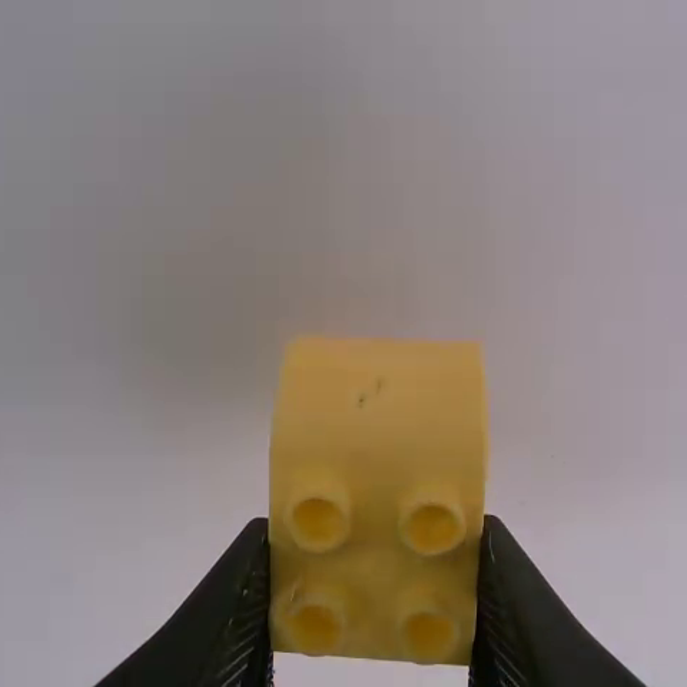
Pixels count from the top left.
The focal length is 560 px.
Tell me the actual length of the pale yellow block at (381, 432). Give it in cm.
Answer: Roughly 5.0 cm at its longest.
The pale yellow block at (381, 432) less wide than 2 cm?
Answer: No
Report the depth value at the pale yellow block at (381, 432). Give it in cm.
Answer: The camera is 8.4 cm from the pale yellow block at (381, 432).
